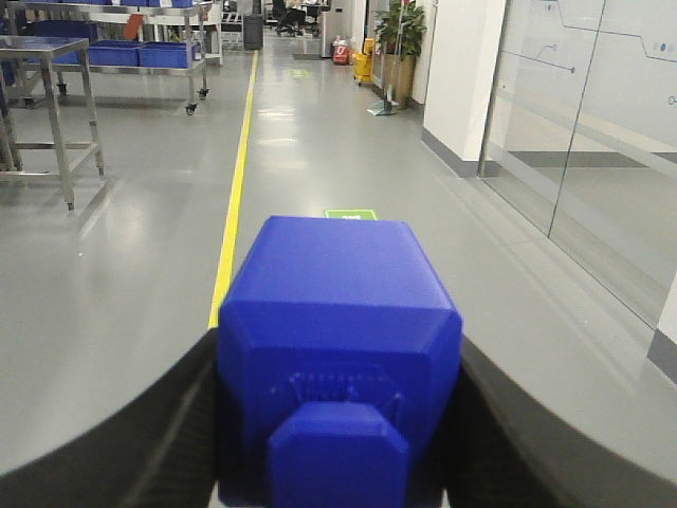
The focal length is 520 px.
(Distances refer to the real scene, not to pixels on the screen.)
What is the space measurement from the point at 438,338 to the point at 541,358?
1.832m

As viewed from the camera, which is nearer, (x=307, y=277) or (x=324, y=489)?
(x=324, y=489)

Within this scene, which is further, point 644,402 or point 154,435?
point 644,402

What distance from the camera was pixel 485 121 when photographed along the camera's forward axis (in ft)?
10.893

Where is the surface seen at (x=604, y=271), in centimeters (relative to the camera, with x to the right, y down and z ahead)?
(112.2, 14.2, 225.0)

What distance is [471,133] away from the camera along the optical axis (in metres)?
3.358

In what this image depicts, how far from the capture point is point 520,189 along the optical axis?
115.71 inches

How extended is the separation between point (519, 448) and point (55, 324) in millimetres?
2000

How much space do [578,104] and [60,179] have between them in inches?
98.56

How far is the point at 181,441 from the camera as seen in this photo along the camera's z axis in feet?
0.268

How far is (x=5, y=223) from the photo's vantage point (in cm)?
249.0

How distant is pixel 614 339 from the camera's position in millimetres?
1887

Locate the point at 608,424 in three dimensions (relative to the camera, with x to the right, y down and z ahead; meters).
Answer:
(0.762, 0.531, 1.506)

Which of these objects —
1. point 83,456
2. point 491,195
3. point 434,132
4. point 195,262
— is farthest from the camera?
point 434,132

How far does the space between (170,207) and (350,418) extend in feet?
9.225

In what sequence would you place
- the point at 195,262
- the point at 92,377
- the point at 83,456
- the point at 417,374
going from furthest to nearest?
the point at 195,262 → the point at 92,377 → the point at 417,374 → the point at 83,456

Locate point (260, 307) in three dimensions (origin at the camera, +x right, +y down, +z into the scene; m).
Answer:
(-0.015, 0.013, 0.099)

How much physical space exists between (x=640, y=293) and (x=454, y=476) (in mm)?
2259

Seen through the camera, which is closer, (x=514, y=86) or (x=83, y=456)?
(x=83, y=456)

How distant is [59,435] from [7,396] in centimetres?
24.8

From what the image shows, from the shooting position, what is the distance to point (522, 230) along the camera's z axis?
272.2 cm

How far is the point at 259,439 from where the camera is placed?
96 mm

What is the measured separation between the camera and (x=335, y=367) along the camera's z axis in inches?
3.69
